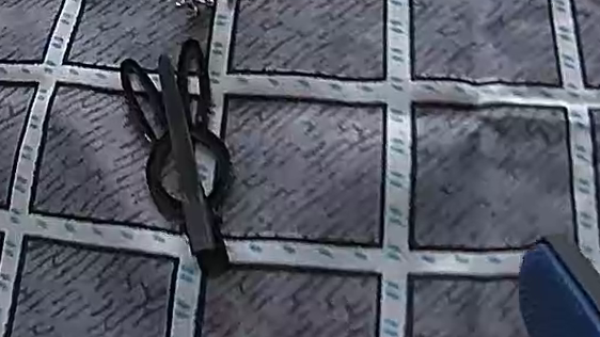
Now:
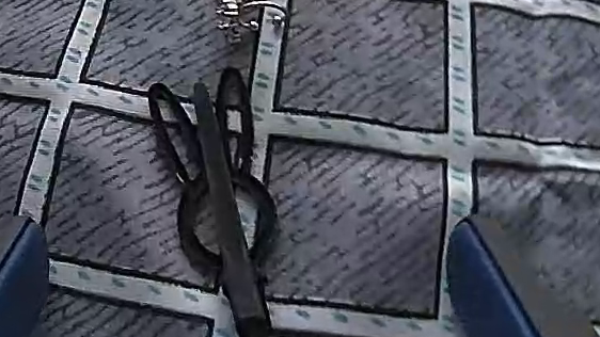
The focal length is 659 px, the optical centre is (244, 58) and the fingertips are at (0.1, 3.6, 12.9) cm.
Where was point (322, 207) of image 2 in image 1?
[271, 153]
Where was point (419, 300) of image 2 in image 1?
[362, 230]
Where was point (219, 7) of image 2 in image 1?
out of view
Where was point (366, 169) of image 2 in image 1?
[311, 117]
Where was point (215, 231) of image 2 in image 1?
[177, 182]
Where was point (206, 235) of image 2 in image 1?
[171, 185]
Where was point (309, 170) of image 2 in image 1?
[260, 122]
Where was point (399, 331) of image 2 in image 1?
[346, 260]
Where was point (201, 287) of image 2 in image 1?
[167, 230]
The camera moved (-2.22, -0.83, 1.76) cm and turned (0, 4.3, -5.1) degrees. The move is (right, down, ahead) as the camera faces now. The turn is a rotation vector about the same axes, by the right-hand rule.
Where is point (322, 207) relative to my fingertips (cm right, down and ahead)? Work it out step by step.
Match in image 1: (271, 153)
Lens distortion: small
Corrected for the turn = (271, 153) rotated by (0, -4.3, 5.1) degrees = (213, 153)
Disparity in x = 213 − 322 = -109 px
Pixels from centre = 213 − 244 = -31 px
Depth = (focal length × move right − pixels from centre × move ahead) / disparity = (659 × (-2.22) − (-31) × 1.76) / (-109) = (-1462.98 − (-54.56)) / (-109) = -1408.42 / (-109) = 12.9 cm
Right of the camera = (x − centre x) × depth / focal length = (322 − 244) × 12.9 / 659 = 1.5 cm
Down from the camera = (y − centre y) × depth / focal length = (207 − 58) × 12.9 / 659 = 2.9 cm
Offset = (right, down, depth) − fingertips = (1.5, 2.9, 12.9) − (0.1, 3.6, 12.9) = (1.4, -0.7, 0.0) cm
Would closing now pinch that exact spot? yes
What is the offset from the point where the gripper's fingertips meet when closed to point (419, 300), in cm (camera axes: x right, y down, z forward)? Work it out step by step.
Match in image 1: (362, 230)
Lens distortion: significant, but it mostly cancels in the depth
Corrected for the turn = (362, 230) rotated by (0, -4.3, 5.1) degrees = (296, 236)
Disparity in x = 296 − 419 = -123 px
Pixels from centre = 296 − 244 = 52 px
Depth = (focal length × move right − pixels from centre × move ahead) / disparity = (659 × (-2.22) − 52 × 1.76) / (-123) = (-1462.98 − 91.52) / (-123) = -1554.5 / (-123) = 12.6 cm
Right of the camera ≈ 3.6 cm
Down from the camera ≈ 5.0 cm
Offset = (right, down, depth) − fingertips = (3.6, 5.0, 12.6) − (0.1, 3.6, 12.9) = (3.5, 1.4, -0.3) cm
Would closing now pinch that exact spot? maybe
